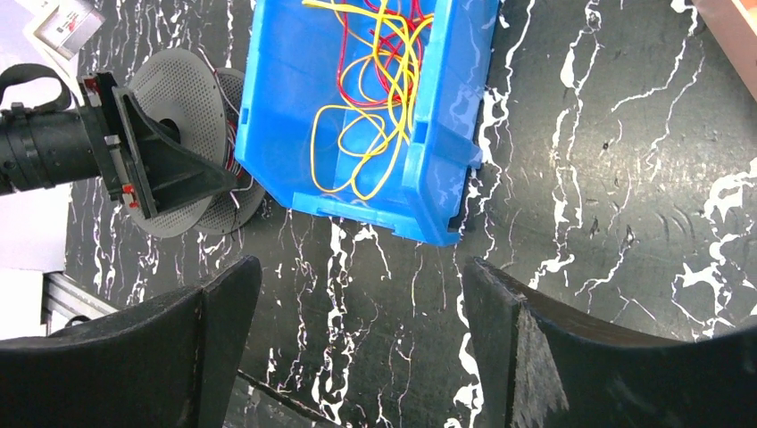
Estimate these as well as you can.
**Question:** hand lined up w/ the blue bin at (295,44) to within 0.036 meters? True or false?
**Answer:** false

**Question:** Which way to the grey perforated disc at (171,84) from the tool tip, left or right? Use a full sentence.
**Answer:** Horizontally, the grey perforated disc at (171,84) is offset from the gripper to the left.

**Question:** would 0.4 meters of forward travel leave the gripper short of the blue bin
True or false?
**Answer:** false

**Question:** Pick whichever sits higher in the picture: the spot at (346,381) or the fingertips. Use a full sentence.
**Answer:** The fingertips are higher in the picture.

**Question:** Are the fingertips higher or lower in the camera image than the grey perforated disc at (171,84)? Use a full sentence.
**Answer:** In the camera image, the fingertips appear lower than the grey perforated disc at (171,84).

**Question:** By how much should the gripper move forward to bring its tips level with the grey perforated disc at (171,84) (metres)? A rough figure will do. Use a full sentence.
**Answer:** The remaining forward travel before the fingers are even with the grey perforated disc at (171,84) is 0.28 meters.

